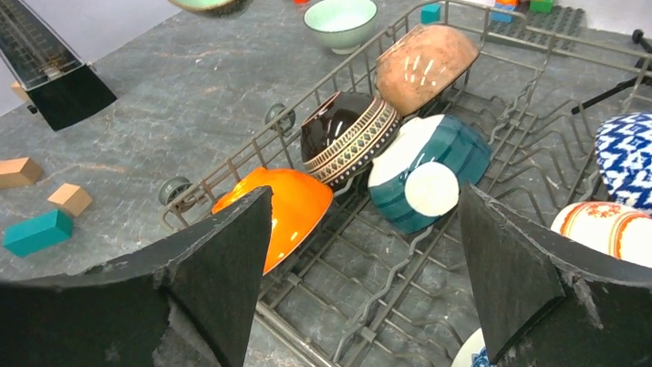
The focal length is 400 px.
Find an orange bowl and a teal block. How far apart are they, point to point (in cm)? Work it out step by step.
Orange bowl: at (302, 197), depth ≈ 31.4 cm
Teal block: at (45, 230), depth ≈ 40.1 cm
Difference in the image plane ≈ 28.3 cm
Depth difference = 40.1 - 31.4 = 8.7 cm
Straight-line distance = √(difference in the image plane² + depth difference²) = √(28.3² + 8.7²) = 29.6 cm
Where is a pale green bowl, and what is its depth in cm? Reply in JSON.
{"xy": [340, 17], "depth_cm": 62.5}
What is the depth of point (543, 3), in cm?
61.1
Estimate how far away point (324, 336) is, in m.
0.323
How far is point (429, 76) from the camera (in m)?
0.390
